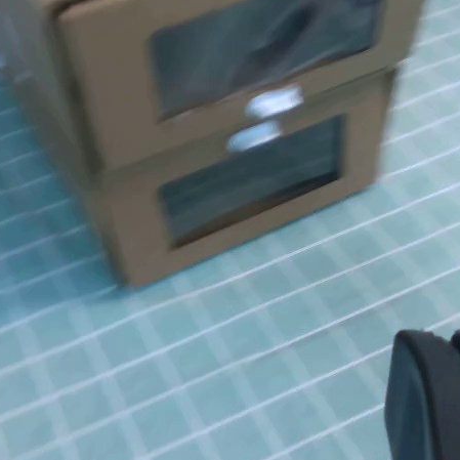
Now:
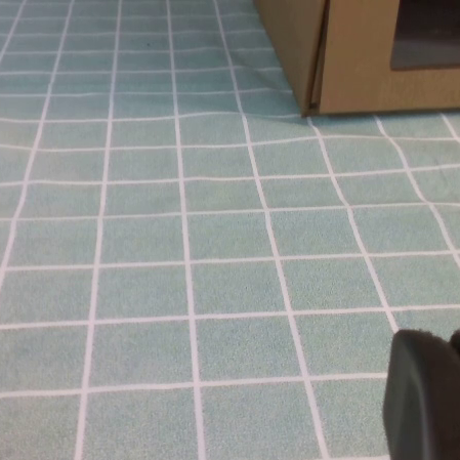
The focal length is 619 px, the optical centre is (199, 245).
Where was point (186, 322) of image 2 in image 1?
out of view
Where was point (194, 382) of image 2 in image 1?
out of view
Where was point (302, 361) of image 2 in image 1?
out of view
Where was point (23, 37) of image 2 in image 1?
out of view
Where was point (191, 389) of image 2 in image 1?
out of view
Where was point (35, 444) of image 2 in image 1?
out of view
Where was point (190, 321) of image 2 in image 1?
out of view
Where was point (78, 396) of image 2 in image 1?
out of view
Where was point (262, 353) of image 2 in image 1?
out of view
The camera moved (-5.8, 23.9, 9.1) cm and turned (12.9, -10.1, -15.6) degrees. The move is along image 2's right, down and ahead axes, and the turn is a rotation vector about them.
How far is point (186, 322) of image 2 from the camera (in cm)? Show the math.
Same point in image 1: out of view, so can't triangulate
Depth ≈ 29.3 cm
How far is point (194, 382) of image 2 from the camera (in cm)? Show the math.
Same point in image 1: out of view, so can't triangulate
Depth ≈ 26.6 cm
